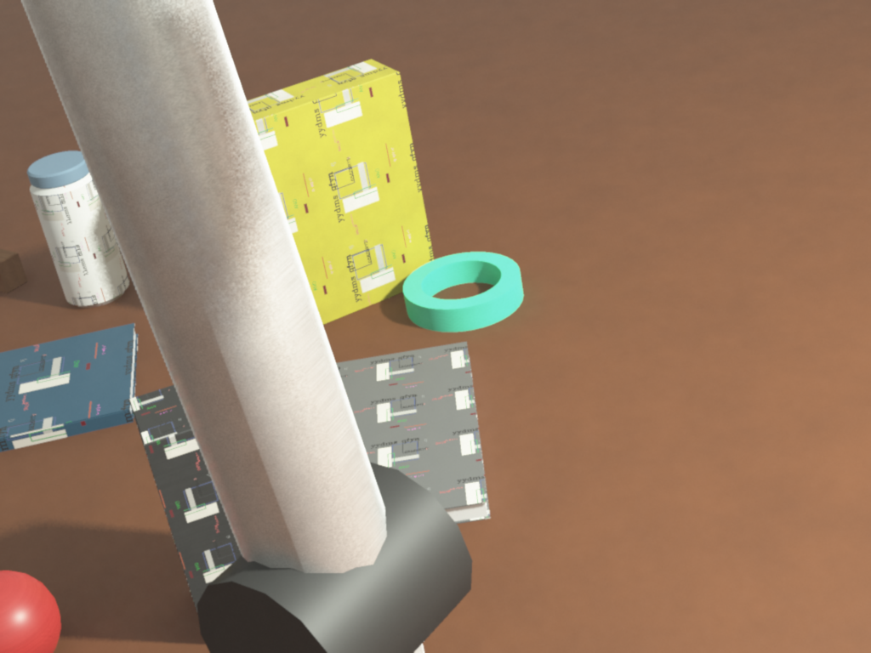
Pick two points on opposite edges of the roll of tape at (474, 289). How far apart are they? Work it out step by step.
Real span: about 10.8 cm
Edges: (404, 301), (520, 282)
Apparent span = sqrt((520 - 404)^2 + (301 - 282)^2) = 118 px
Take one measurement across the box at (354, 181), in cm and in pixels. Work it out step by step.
Real span: about 22.1 cm
Edges: (319, 76), (393, 295)
Apparent span = sqrt((393 - 319)^2 + (295 - 76)^2) = 231 px
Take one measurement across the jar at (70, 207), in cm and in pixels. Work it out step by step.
Real span: about 15.9 cm
Edges: (52, 154), (103, 304)
Apparent span = sqrt((103 - 52)^2 + (304 - 154)^2) = 158 px
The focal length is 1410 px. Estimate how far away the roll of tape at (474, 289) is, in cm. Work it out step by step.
Depth = focal length * real span / apparent span = 1410 * 10.8 / 118 = 129.1 cm
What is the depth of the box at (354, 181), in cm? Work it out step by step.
Depth = focal length * real span / apparent span = 1410 * 22.1 / 231 = 134.9 cm
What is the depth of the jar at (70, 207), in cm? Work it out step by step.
Depth = focal length * real span / apparent span = 1410 * 15.9 / 158 = 141.9 cm
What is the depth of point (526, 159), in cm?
159.7
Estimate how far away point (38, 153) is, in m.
1.883
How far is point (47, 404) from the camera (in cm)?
126.1
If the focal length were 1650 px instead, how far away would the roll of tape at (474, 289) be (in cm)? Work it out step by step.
Depth = focal length * real span / apparent span = 1650 * 10.8 / 118 = 151.0 cm
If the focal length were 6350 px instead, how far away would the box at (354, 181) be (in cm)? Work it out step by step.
Depth = focal length * real span / apparent span = 6350 * 22.1 / 231 = 607.5 cm
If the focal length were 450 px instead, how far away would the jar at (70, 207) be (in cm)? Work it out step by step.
Depth = focal length * real span / apparent span = 450 * 15.9 / 158 = 45.3 cm
